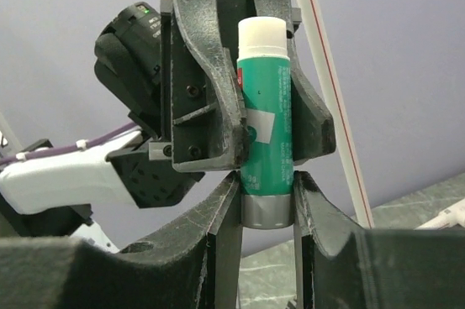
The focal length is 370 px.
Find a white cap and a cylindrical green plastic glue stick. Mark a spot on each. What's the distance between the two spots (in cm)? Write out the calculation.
White cap: pixel (261, 29), depth: about 13.0 cm
Cylindrical green plastic glue stick: pixel (264, 61), depth: about 12.9 cm
Offset across the image: about 1.2 cm
Depth offset = 13.0 - 12.9 = 0.1 cm
Total distance = sqrt(offset across the image^2 + depth offset^2) = sqrt(1.2^2 + 0.1^2) = 1.2 cm
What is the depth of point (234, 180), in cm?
12.9
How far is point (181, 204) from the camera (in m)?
0.752
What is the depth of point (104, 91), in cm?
67.6
